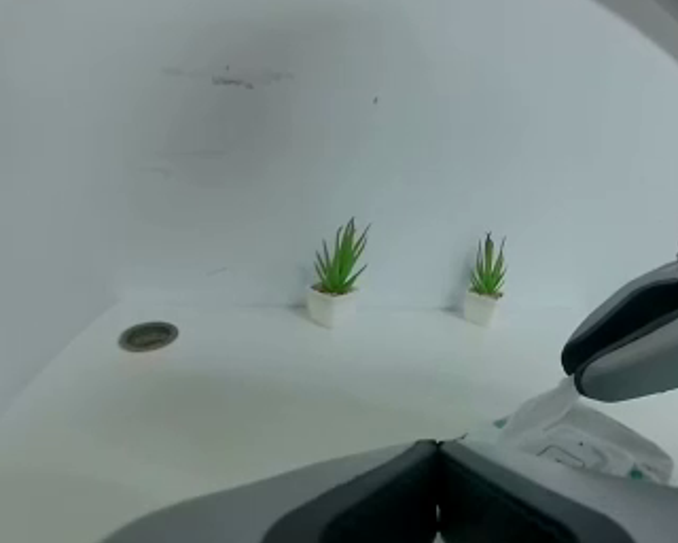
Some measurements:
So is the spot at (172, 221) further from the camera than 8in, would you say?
Yes
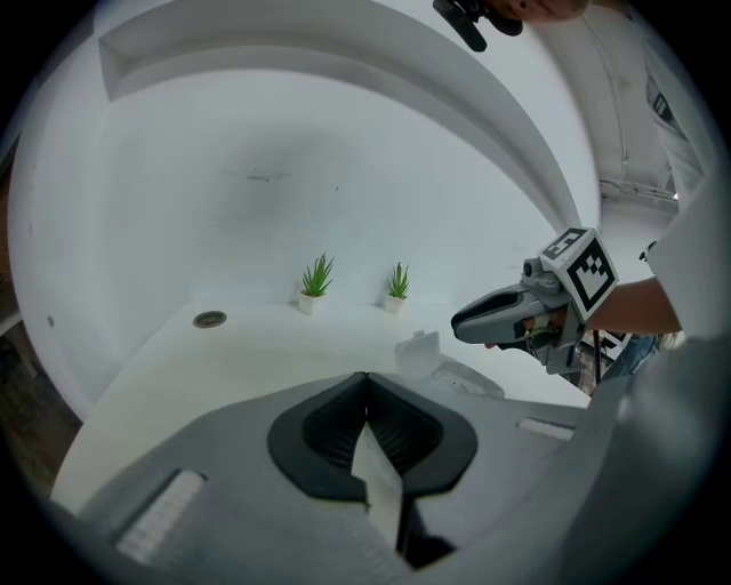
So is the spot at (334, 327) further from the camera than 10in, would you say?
Yes
